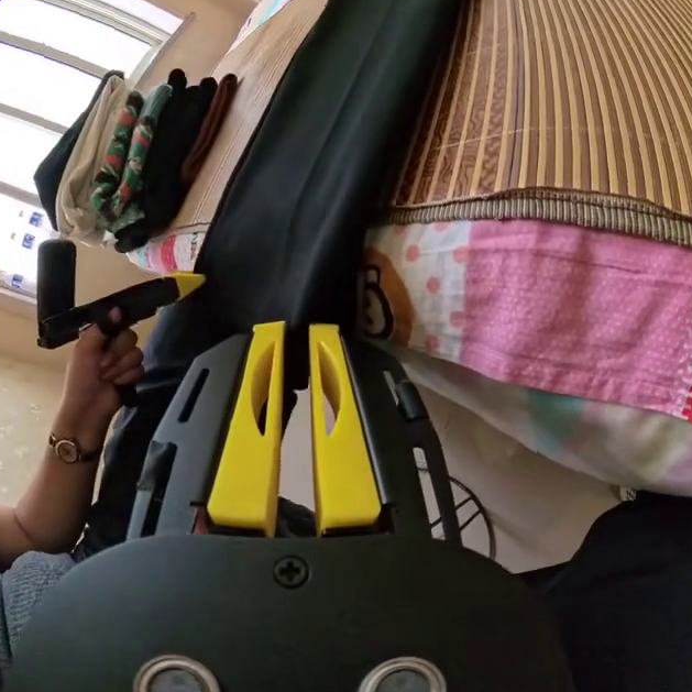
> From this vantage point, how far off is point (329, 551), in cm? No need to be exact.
Close to 5 cm.
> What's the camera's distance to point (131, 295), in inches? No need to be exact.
9 in from the camera.
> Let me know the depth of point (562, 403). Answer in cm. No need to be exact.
Close to 14 cm.
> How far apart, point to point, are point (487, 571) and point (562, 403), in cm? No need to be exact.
12 cm
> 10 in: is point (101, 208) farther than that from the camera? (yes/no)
Yes
